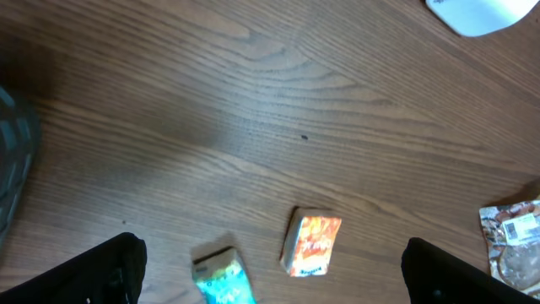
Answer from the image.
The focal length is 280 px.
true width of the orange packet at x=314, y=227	5.7 cm
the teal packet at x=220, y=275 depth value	27.9 cm
